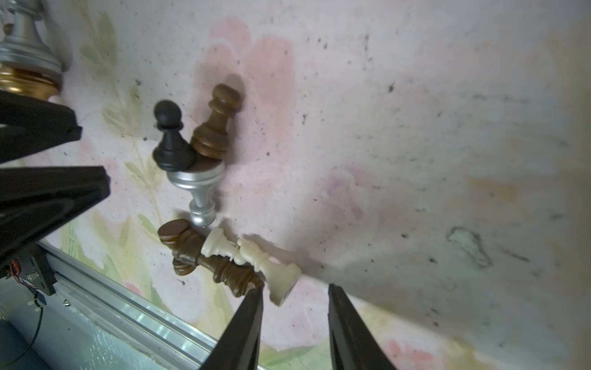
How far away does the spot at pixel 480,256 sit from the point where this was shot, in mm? approximately 75mm
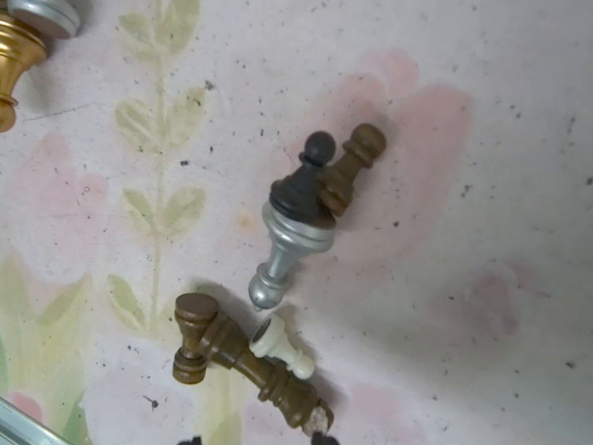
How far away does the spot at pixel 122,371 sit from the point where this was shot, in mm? approximately 173mm
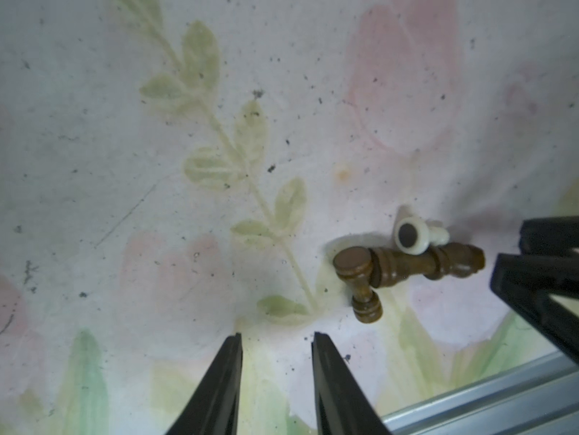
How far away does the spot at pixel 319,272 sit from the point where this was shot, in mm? approximately 120mm
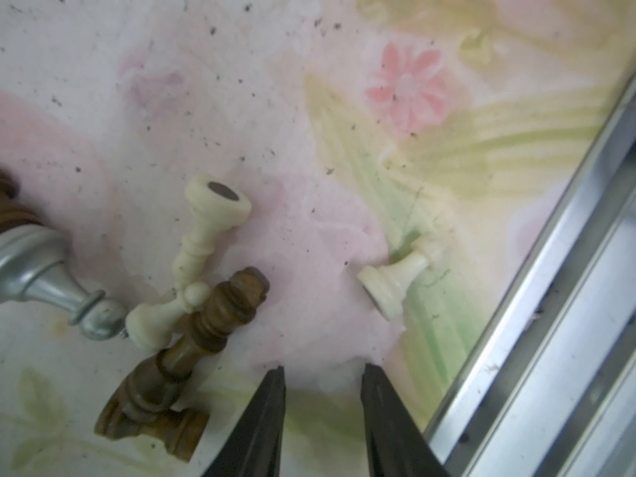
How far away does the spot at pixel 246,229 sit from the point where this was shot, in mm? approximately 94mm
